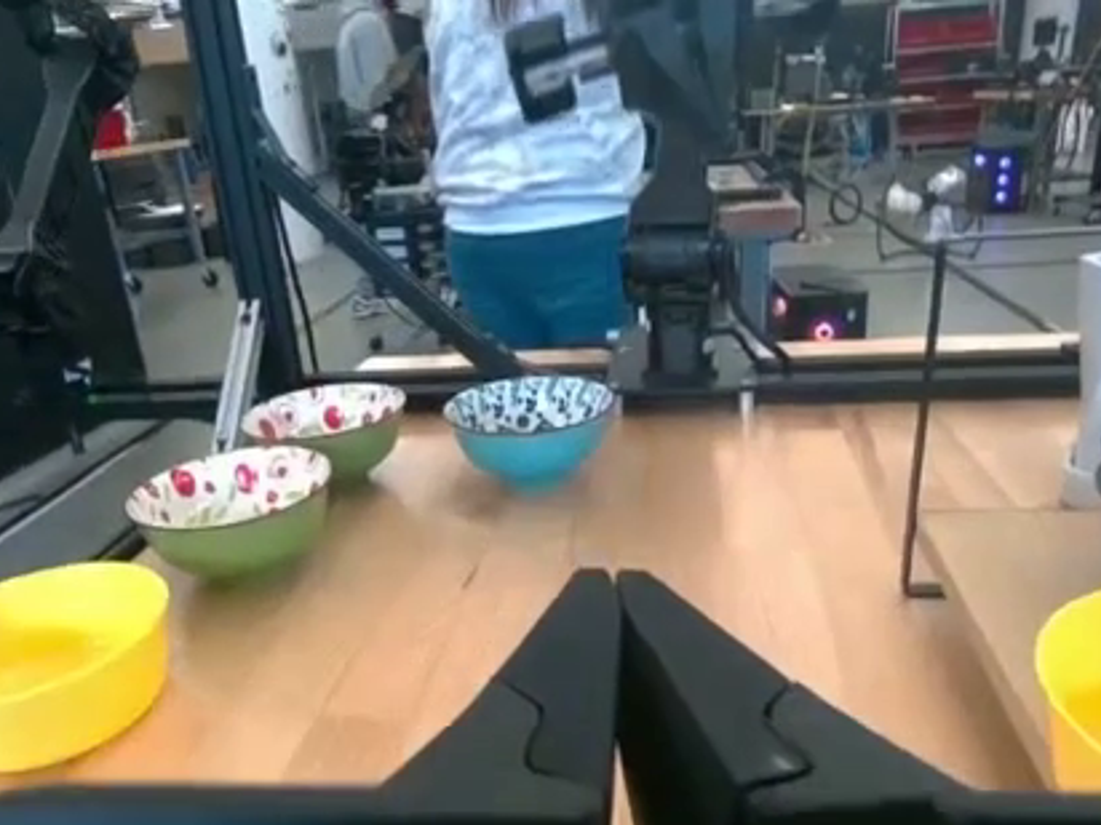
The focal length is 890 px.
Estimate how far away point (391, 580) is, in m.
0.50
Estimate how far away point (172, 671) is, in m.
0.44
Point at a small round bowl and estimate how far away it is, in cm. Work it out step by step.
Pixel: (533, 463)
Endpoints: (455, 433), (605, 433)
Size in the image = 605 - 455 = 150 px
True size ≈ 10.2 cm
Distance from the camera = focal length × true size / size in the image = 890 × 10.2 / 150 = 60.5 cm
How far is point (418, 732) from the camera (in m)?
0.37
